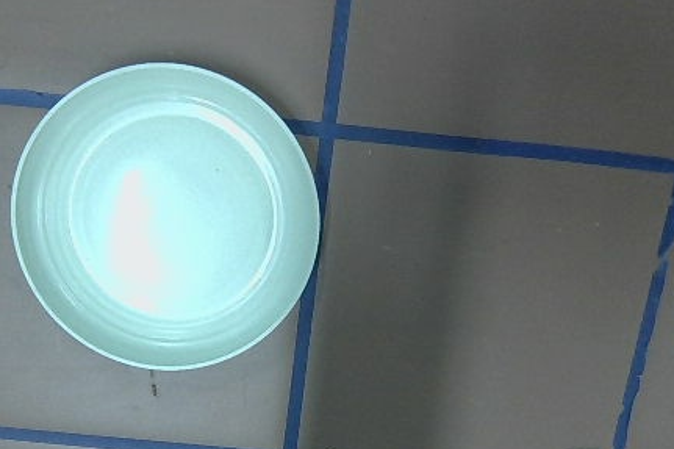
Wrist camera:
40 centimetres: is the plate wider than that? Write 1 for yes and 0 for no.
0
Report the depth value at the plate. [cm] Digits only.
47.8
